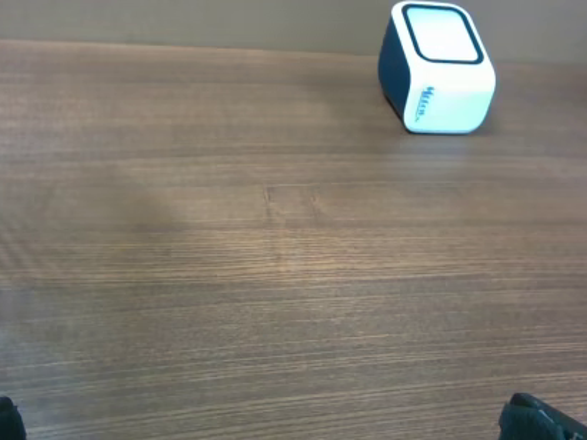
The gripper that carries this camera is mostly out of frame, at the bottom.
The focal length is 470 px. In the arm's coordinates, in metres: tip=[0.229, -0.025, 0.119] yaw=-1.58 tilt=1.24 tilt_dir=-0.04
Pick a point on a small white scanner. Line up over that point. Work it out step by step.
Small white scanner: pixel (436, 72)
Spot straight below the gripper: below the picture
Offset right in the picture ≈ 0.164 m
Offset up in the picture ≈ 0.385 m
Picture right, in the arm's axes = (cos(yaw), sin(yaw)) = (cos(-1.58), sin(-1.58)) = (-0.009, -1.000)
Picture up, in the arm's axes = (-sin(yaw), cos(yaw)) = (1.000, -0.009)
Move = offset right × picture right + offset up × picture up = 0.164 × (-0.009, -1.000) + 0.385 × (1.000, -0.009) = (0.384, -0.167) m
New position = tip + move = (0.229, -0.025) + (0.384, -0.167) = (0.613, -0.192) m
Distance to move = √(0.384² + (-0.167)²) = 0.419 m
Lined up before moving (within 0.02 m)? 0.419 ≥ 0.02, so no
